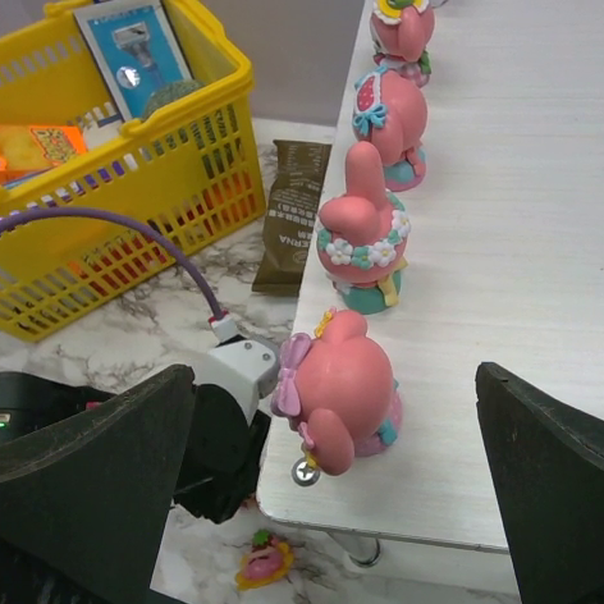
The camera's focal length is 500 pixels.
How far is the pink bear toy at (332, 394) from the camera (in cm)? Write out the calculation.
True span ≈ 4.1 cm
Edges: (289, 421), (388, 361)
Span in pixels = √((388 - 289)² + (421 - 361)²) = 116 px
Depth = focal length · true span / span in pixels = 500 · 4.1 / 116 = 17.7 cm
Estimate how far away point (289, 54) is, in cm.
76.6
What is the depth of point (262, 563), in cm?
46.2
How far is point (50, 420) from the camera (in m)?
0.29
